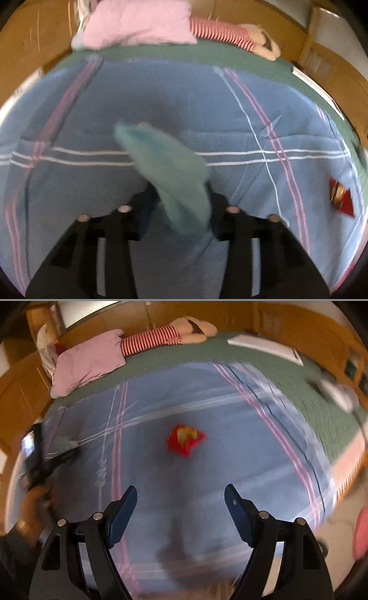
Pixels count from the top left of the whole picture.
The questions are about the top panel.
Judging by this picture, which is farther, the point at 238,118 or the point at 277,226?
the point at 238,118

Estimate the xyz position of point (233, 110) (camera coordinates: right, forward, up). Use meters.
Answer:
(0.086, 0.203, 0.059)

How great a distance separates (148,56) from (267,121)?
33.3 cm

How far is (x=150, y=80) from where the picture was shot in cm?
23.1

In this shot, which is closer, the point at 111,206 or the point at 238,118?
the point at 111,206

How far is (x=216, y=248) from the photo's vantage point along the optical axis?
9.3 cm

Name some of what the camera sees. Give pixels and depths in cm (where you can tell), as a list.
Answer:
- crumpled light blue tissue (170, 170): 10.5 cm
- blue plaid blanket (207, 103): 20.3 cm
- red snack wrapper (340, 197)

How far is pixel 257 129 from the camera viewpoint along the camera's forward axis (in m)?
0.183

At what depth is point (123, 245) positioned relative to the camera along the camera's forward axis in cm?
5.0

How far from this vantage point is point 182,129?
166mm

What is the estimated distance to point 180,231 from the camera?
0.323 feet

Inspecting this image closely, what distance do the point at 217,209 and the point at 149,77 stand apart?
244 mm

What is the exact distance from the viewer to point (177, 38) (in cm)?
42.2

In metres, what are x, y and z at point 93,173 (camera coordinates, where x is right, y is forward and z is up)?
(-0.085, 0.121, -0.026)

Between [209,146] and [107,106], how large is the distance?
14.9 cm

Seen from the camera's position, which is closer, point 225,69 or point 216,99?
point 216,99

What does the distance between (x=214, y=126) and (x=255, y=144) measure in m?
0.061

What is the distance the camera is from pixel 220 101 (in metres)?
0.212
